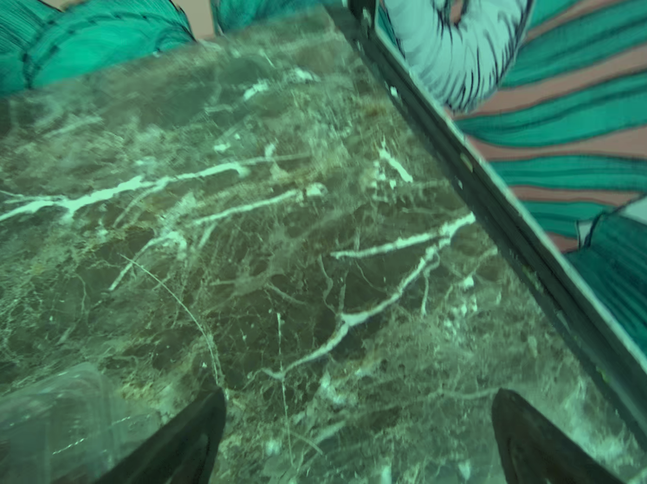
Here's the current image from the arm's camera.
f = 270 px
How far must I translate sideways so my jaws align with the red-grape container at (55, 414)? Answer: 0.178 meters left
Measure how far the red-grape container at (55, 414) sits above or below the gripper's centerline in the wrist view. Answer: 0.066 meters down
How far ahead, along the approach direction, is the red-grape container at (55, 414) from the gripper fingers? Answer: 0.038 meters
